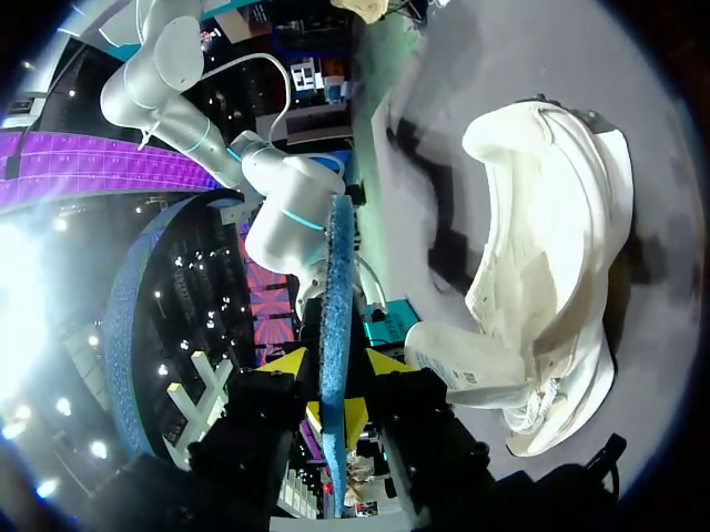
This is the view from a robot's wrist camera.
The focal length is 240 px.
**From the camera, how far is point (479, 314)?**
0.14 meters

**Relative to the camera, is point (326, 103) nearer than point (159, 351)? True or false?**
false

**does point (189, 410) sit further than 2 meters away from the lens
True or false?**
true

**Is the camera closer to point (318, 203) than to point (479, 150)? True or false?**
false

